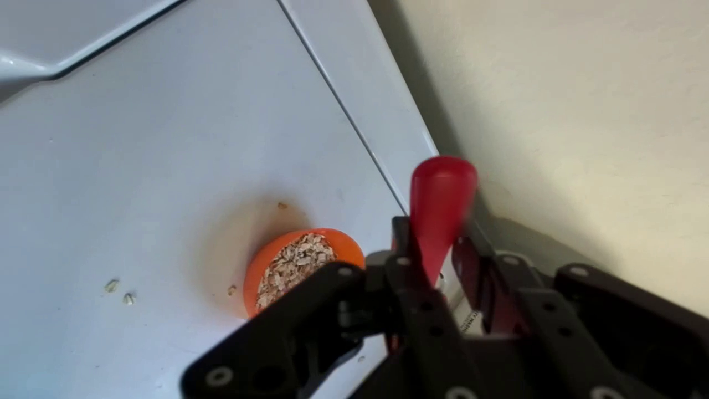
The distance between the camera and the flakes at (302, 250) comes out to 38 cm.
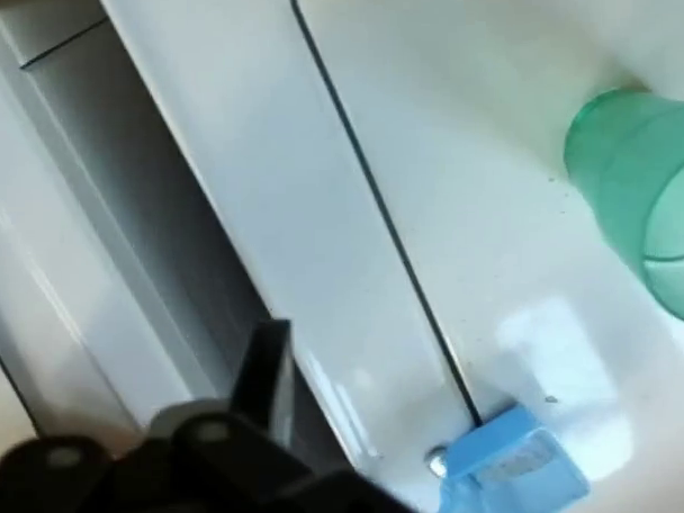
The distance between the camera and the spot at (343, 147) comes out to 45 cm.
